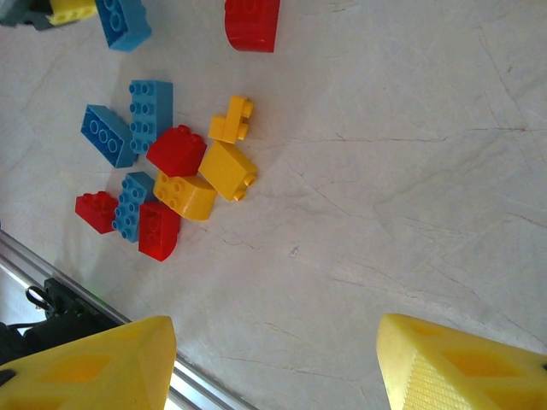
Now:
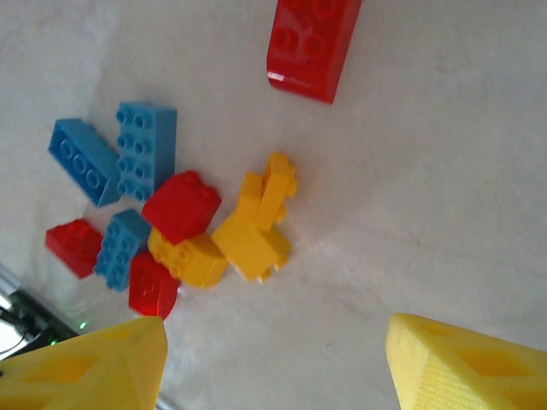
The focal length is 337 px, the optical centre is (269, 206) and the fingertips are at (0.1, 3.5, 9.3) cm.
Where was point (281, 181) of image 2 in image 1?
[238, 102]
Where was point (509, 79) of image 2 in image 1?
[376, 7]
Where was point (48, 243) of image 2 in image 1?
[77, 209]
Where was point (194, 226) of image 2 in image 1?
[185, 162]
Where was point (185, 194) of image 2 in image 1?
[177, 138]
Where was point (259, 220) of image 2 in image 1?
[225, 138]
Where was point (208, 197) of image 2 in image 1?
[196, 141]
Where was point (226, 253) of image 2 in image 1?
[209, 180]
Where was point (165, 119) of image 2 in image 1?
[163, 87]
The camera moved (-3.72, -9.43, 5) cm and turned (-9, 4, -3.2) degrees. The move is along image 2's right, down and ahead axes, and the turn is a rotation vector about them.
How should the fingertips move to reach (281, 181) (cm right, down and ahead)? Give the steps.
In image 1: (238, 102)
Lens distortion: small
Without the rotation = (238, 102) rotated by (9, -4, 3.2) degrees = (219, 37)
Parallax in y = 37 - 181 = -144 px
Pixels from centre = 37 - 206 = -169 px
Depth = (focal length * move down - pixels from centre * move ahead) / parallax = (337 * (-9.43) - (-169) * 5) / (-144) = (-3177.91 - (-845)) / (-144) = -2332.91 / (-144) = 16.2 cm
Right of the camera = (x - centre x) * depth / focal length = (281 - 269) * 16.2 / 337 = 0.6 cm
Down from the camera = (y - centre y) * depth / focal length = (181 - 206) * 16.2 / 337 = -1.2 cm
From the fingertips = (right, down, depth) - fingertips = (0.6, -1.2, 16.2) - (0.1, 3.5, 9.3) = (0.5, -4.7, 6.9) cm
Between the fingers? no
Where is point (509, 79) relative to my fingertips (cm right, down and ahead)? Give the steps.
In image 1: (376, 7)
Lens distortion: small
Without the rotation = (376, 7) rotated by (9, -4, 3.2) degrees = (374, -60)
Parallax in y = -60 - 79 = -139 px
Pixels from centre = -60 - 206 = -266 px
Depth = (focal length * move down - pixels from centre * move ahead) / parallax = (337 * (-9.43) - (-266) * 5) / (-139) = (-3177.91 - (-1330)) / (-139) = -1847.91 / (-139) = 13.3 cm
Right of the camera ~ 9.6 cm
Down from the camera ~ -5.1 cm
From the fingertips = (right, down, depth) - fingertips = (9.6, -5.1, 13.3) - (0.1, 3.5, 9.3) = (9.5, -8.6, 4.0) cm
Between the fingers? no
